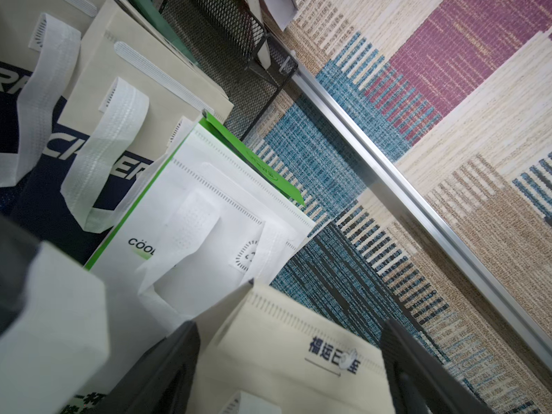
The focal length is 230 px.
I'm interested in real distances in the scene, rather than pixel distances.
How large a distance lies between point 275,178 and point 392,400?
160mm

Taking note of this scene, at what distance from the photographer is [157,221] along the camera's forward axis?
0.17 m

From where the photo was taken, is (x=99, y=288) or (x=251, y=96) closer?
(x=99, y=288)

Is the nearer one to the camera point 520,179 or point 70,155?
point 70,155

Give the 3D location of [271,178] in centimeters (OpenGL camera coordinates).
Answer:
(-0.3, 2.3, -20.0)

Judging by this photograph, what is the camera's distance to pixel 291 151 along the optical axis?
0.47 m

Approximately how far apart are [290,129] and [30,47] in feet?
1.17

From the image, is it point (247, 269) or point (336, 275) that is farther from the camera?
point (336, 275)

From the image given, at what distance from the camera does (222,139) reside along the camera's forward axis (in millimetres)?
173

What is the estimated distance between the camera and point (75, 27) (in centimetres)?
19.4

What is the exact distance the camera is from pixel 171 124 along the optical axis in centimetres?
23.0

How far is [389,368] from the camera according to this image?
0.287 ft

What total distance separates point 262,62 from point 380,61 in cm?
20.8

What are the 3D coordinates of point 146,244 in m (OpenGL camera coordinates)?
(-0.091, -0.025, -0.170)

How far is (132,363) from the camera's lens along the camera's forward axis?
0.21 meters

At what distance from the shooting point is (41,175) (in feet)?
0.62

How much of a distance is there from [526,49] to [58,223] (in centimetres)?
61.6
